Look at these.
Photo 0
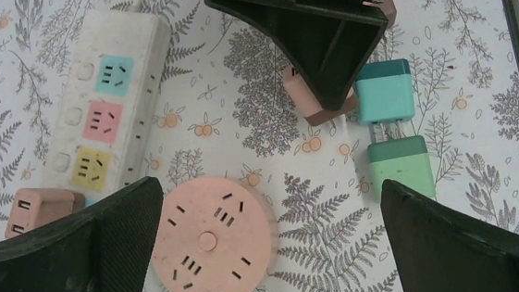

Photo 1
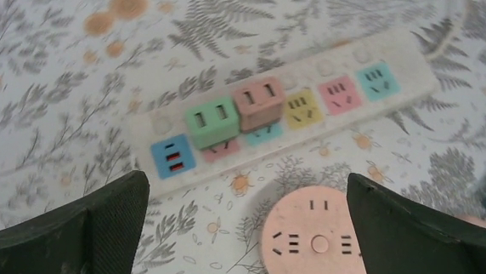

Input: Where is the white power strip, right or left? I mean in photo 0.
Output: Left
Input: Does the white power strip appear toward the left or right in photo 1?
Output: Right
